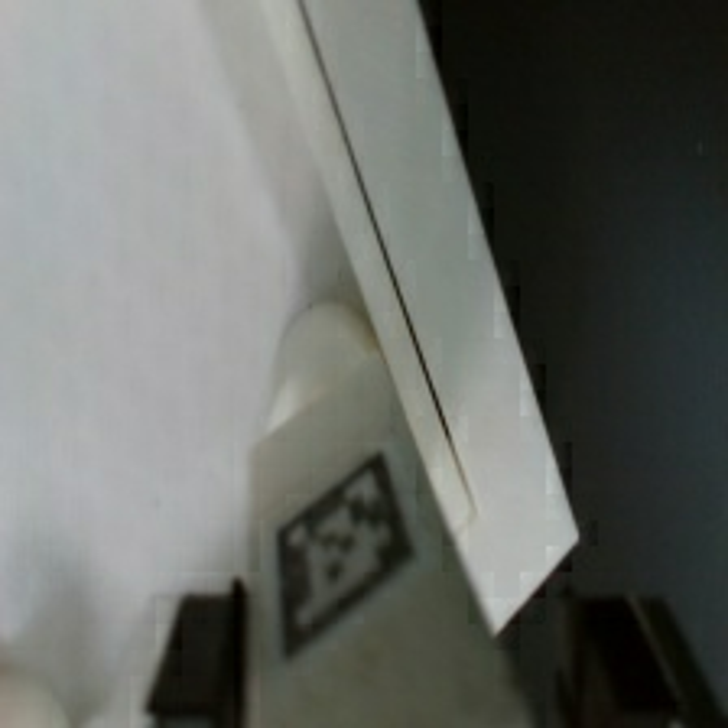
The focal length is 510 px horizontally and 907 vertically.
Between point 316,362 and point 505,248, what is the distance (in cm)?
5.9

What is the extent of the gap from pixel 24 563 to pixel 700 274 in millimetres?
201

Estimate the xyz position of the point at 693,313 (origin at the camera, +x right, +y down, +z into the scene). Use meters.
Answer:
(0.097, -0.008, 0.154)

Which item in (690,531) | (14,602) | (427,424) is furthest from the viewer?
(690,531)

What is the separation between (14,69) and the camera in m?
0.123

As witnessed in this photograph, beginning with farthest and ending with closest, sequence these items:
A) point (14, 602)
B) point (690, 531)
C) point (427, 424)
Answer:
point (690, 531) → point (14, 602) → point (427, 424)

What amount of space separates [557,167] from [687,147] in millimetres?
38

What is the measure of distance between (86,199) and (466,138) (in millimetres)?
98

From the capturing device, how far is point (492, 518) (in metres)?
0.127

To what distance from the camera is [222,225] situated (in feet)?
0.439

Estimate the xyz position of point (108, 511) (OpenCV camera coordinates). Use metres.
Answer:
(-0.073, 0.024, 0.145)

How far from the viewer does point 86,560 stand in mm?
147

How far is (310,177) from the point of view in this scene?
0.133 metres

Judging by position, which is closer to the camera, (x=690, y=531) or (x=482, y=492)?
(x=482, y=492)

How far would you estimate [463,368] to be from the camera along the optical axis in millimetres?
119

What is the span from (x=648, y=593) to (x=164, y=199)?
0.164 m

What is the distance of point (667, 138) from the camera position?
144 mm

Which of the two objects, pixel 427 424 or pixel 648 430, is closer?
pixel 427 424

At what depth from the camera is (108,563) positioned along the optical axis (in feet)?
0.484

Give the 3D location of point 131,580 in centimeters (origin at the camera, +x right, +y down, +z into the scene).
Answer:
(-6.9, 3.6, 14.9)

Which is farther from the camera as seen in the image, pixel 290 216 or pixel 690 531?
pixel 690 531

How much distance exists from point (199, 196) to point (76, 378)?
4.4cm

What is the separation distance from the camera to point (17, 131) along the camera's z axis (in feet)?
0.411
